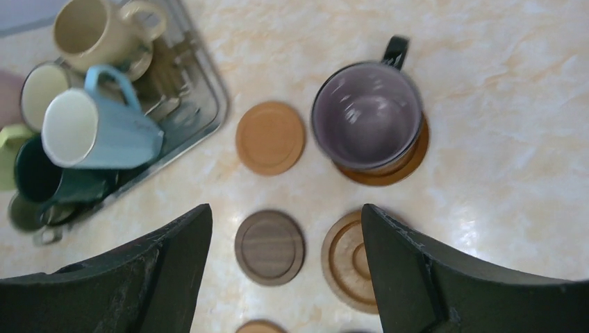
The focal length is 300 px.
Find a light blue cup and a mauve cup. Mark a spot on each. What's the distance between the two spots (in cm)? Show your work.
Light blue cup: at (98, 133), depth ≈ 31.0 cm
Mauve cup: at (367, 114), depth ≈ 32.7 cm
Offset across the image ≈ 28.3 cm
Depth offset = 32.7 - 31.0 = 1.7 cm
Straight-line distance = √(offset across the image² + depth offset²) = √(28.3² + 1.7²) = 28.4 cm
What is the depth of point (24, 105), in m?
0.382
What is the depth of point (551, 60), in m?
0.286
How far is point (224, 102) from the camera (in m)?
0.384
